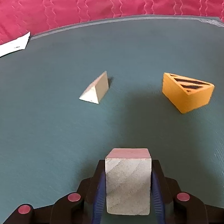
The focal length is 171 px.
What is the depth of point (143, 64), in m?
0.256
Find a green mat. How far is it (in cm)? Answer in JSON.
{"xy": [19, 147], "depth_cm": 16.0}
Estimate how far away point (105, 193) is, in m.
0.104
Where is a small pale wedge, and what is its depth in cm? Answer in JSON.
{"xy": [95, 91], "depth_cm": 18.4}
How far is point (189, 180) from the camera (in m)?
0.134
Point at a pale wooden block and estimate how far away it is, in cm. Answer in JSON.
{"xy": [128, 182], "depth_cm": 10.4}
